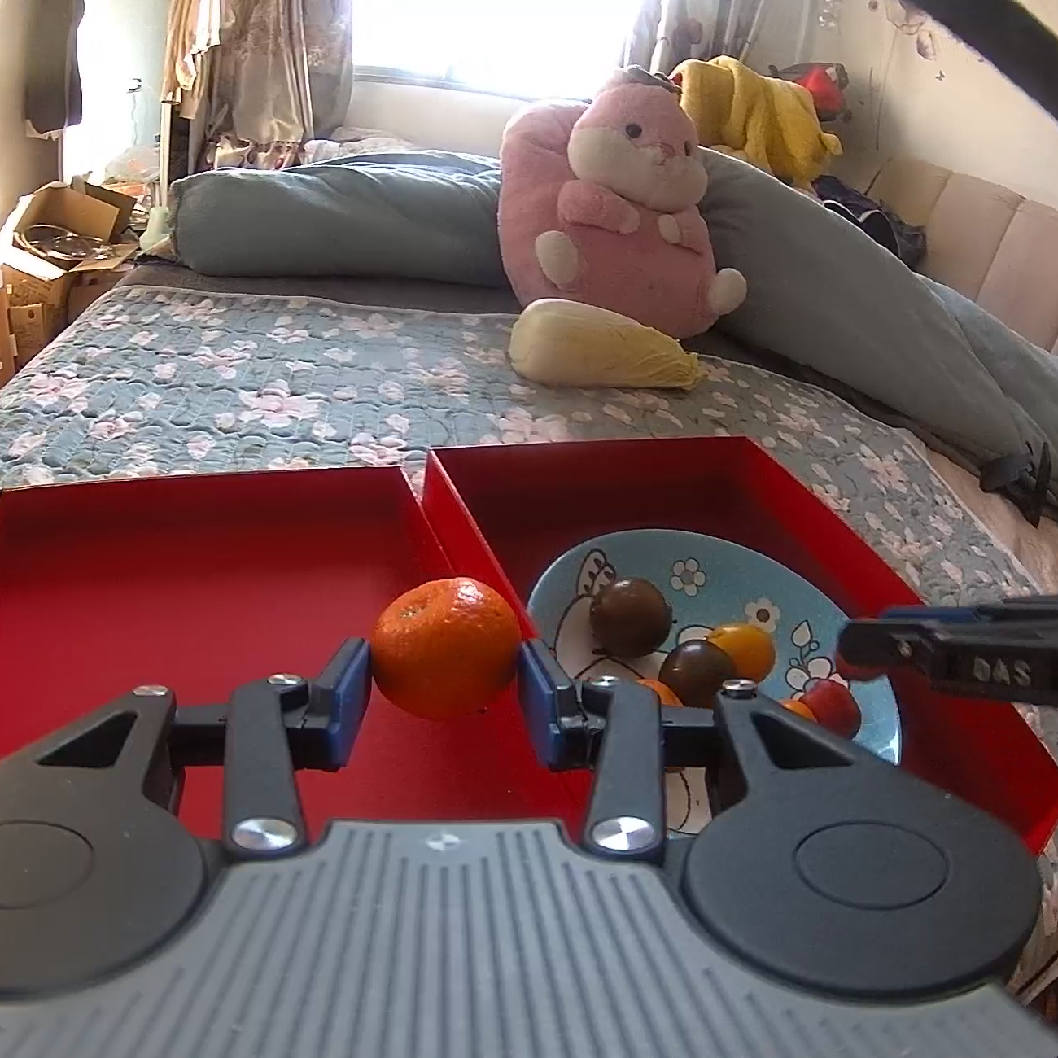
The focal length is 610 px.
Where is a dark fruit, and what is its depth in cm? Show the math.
Location: (628, 611)
Edges: (594, 636), (666, 600)
Size in the image = sqrt((666 - 594)^2 + (636 - 600)^2) = 80 px
Real size ≈ 3.8 cm
Distance = focal length * real size / size in the image = 610 * 3.8 / 80 = 29.0 cm
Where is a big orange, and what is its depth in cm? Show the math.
Location: (447, 640)
Edges: (440, 581), (452, 717)
Size in the image = sqrt((452 - 440)^2 + (717 - 581)^2) = 137 px
Real size ≈ 3.3 cm
Distance = focal length * real size / size in the image = 610 * 3.3 / 137 = 14.7 cm
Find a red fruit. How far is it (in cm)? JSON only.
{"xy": [832, 703], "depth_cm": 23.4}
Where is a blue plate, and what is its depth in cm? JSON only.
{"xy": [714, 582], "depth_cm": 32.6}
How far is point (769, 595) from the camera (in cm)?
31.6
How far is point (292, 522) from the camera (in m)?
0.332
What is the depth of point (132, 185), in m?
2.172
